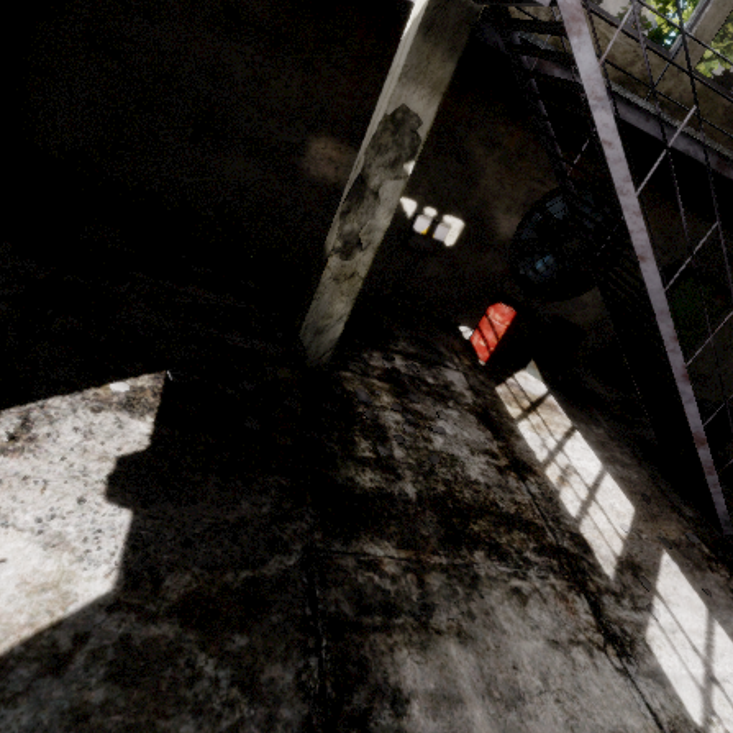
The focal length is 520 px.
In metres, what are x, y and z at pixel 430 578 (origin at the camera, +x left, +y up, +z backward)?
(-0.55, -1.83, -4.43)

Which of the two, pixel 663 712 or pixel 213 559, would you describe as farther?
pixel 663 712

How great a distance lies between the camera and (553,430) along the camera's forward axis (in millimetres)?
7791

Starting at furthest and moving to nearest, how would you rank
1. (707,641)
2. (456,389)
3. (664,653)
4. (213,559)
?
(456,389) > (707,641) > (664,653) > (213,559)

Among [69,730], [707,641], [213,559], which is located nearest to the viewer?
[69,730]

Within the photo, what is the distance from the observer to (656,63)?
7.99m

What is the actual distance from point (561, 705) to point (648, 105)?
5959 millimetres

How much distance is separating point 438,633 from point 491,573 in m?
1.00

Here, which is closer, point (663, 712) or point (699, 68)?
point (663, 712)

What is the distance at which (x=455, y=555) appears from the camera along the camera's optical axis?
4.78 meters

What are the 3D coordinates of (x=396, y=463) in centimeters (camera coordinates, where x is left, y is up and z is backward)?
(-32, -105, -559)

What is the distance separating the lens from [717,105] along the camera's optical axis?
27.8 ft

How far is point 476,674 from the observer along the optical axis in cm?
382

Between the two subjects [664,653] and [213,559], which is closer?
[213,559]

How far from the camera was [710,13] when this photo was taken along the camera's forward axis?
7.74 m

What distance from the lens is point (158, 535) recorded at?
12.3ft

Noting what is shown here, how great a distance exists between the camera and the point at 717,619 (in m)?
5.56

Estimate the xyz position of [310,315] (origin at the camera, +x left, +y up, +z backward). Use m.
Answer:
(0.63, 0.56, -6.00)

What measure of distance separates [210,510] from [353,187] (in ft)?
11.4

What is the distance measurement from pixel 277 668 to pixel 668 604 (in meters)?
4.38

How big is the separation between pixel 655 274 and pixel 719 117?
234 inches

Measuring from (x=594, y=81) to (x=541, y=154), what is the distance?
5.12 metres

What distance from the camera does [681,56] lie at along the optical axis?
7996mm
